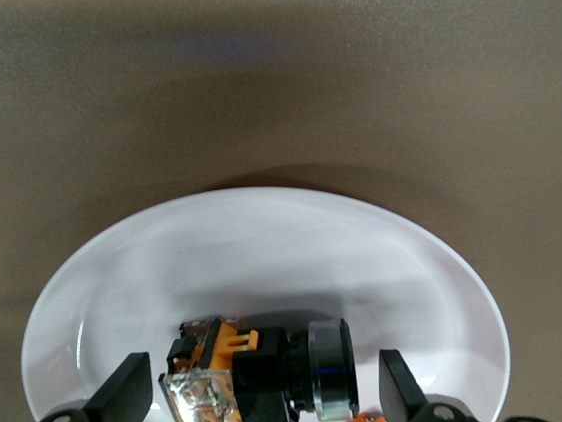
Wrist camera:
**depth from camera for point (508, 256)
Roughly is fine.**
15 cm

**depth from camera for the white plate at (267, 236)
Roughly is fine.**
14 cm

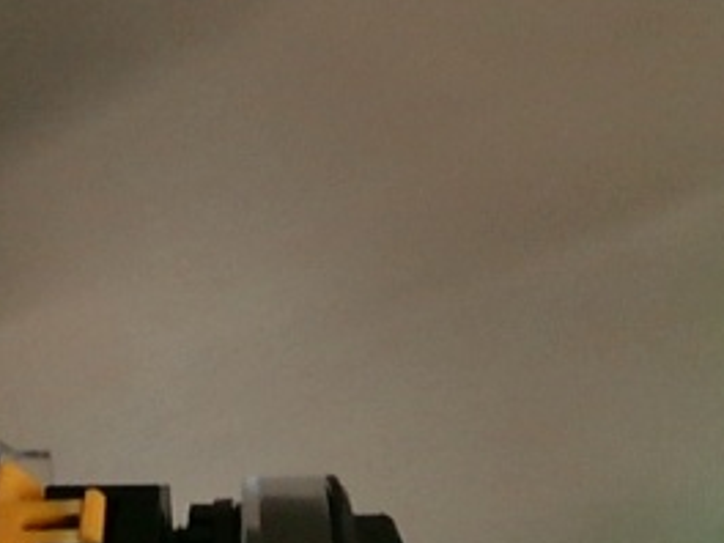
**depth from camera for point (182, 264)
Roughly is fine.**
38 cm

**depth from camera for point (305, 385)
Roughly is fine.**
46 cm

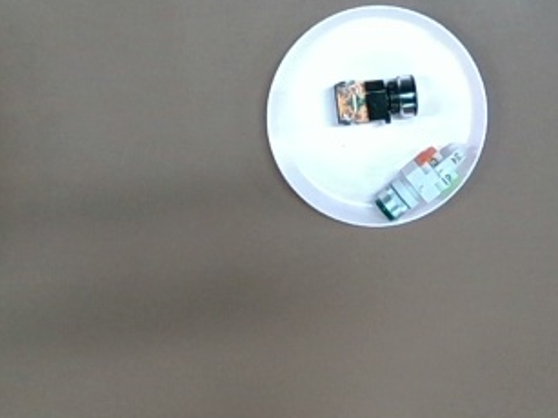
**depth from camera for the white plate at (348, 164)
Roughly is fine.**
61 cm

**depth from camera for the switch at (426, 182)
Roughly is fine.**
57 cm

